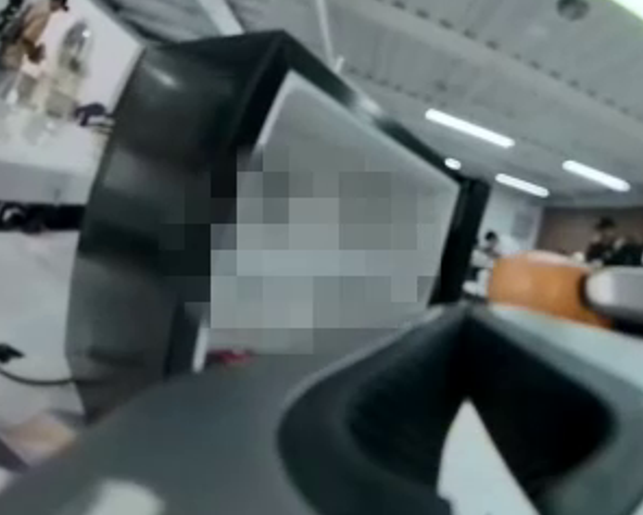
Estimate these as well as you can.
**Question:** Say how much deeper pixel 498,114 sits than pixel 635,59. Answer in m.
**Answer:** 2.14 m

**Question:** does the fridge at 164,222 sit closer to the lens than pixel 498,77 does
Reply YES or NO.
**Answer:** YES

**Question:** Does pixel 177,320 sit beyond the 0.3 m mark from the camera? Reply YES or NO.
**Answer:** NO

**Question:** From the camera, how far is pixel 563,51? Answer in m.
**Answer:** 1.78 m

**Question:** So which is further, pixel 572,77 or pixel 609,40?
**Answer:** Pixel 572,77

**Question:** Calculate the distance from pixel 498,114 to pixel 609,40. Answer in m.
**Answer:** 2.19 m

